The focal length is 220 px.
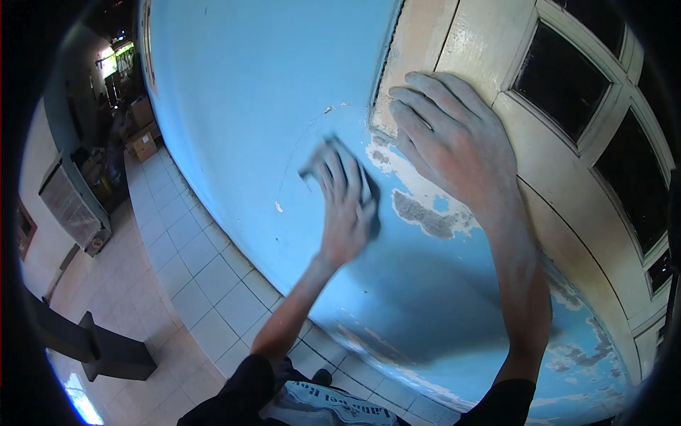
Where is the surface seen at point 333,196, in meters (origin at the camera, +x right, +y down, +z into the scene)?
(-0.029, -0.031, 0.325)

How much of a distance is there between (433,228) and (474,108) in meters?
0.167

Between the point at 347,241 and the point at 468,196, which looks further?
the point at 347,241

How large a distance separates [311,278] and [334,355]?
121.3 cm

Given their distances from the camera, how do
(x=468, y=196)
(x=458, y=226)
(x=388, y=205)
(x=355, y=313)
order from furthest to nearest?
(x=355, y=313) → (x=388, y=205) → (x=458, y=226) → (x=468, y=196)

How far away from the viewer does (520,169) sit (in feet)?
0.507

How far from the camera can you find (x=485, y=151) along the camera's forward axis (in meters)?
0.138

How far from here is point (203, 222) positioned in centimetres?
161.0

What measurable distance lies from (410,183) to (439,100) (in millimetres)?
123

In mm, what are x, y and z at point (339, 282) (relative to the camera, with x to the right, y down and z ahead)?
(-36, 180, 590)

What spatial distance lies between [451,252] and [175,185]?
2.560 meters

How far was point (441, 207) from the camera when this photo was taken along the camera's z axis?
0.243 metres

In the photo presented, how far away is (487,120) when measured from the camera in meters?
0.131

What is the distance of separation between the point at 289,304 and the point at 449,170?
293 mm

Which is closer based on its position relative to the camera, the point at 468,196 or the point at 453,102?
the point at 453,102

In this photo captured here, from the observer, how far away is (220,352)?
1.128m

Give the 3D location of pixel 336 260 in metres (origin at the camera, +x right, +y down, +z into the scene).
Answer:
(-0.024, 0.064, 0.322)

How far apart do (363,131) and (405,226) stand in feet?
0.463

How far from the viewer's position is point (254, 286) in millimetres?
1403

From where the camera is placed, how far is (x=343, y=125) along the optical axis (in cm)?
25.9

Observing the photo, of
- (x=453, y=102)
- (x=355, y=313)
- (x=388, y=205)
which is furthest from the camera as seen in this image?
(x=355, y=313)

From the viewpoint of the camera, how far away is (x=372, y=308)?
1.866 feet
